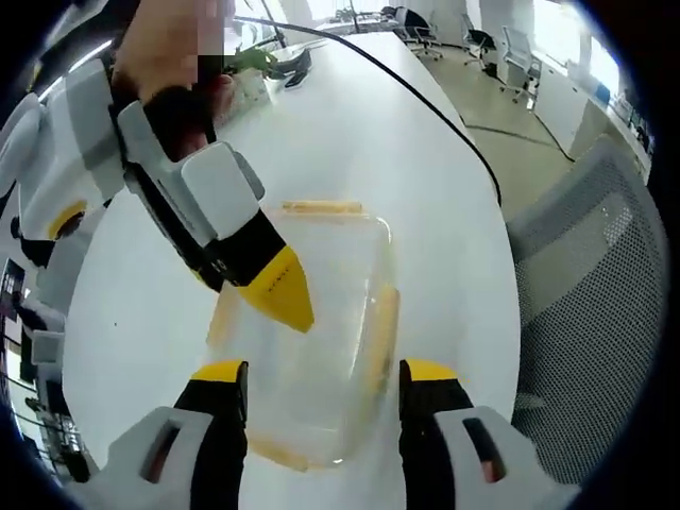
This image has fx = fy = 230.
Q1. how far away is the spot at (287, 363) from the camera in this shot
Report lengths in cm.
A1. 18.8 cm.

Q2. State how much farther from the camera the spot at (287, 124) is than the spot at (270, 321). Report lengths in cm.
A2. 16.6 cm.

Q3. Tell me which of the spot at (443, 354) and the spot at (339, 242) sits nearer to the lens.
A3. The spot at (443, 354).

